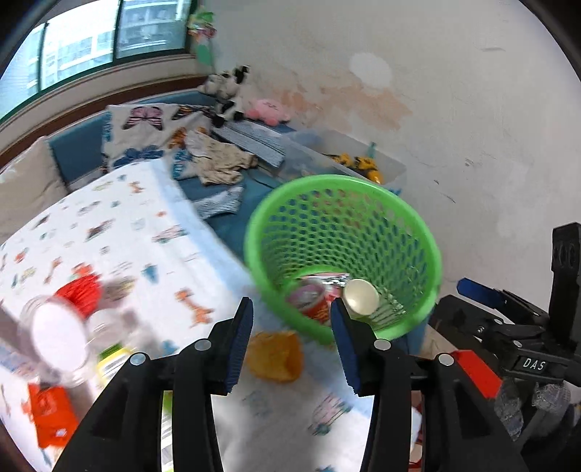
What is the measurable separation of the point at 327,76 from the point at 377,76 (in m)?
0.240

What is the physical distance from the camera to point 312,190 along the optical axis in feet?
1.179

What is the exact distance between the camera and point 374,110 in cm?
75.6

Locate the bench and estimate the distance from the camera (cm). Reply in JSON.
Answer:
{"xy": [145, 225], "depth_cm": 27.9}

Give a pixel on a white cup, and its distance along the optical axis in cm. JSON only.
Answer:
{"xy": [361, 296], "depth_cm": 39.9}

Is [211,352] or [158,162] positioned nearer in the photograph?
[211,352]

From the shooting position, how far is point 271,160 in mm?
935

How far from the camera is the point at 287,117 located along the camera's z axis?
1.047 m

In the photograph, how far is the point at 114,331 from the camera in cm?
16.5

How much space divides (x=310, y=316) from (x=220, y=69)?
62.62 inches

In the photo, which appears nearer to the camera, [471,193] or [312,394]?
[312,394]

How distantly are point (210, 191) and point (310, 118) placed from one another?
0.588m

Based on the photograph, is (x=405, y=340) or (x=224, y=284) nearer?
(x=224, y=284)

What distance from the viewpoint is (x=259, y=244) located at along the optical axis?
0.904ft

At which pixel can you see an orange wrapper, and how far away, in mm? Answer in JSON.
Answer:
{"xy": [276, 356], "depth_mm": 167}

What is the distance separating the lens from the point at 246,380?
167 mm

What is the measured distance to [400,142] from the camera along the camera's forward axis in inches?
29.48

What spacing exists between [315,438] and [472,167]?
882 mm

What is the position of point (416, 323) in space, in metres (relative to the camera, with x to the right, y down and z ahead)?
(0.141, 0.096, 0.208)

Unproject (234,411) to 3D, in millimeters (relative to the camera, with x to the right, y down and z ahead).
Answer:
(-48, 149, 143)

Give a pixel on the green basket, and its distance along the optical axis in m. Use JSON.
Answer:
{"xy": [418, 225], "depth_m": 0.308}
